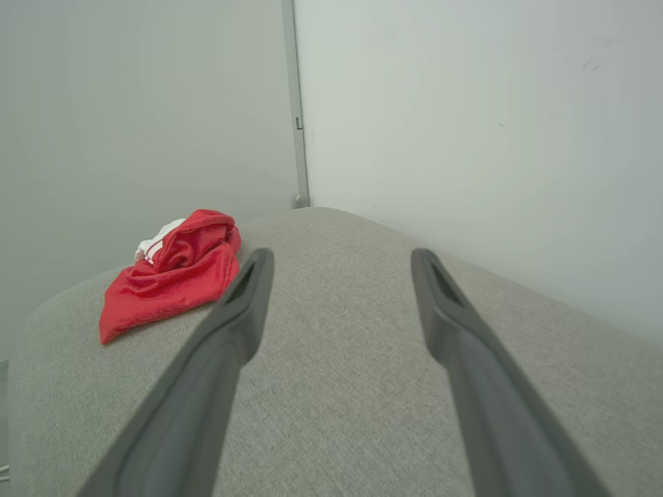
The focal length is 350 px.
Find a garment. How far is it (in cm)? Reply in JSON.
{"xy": [158, 289], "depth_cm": 39.1}
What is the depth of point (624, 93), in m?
0.424
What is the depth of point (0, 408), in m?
0.743
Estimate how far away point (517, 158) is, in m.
0.549
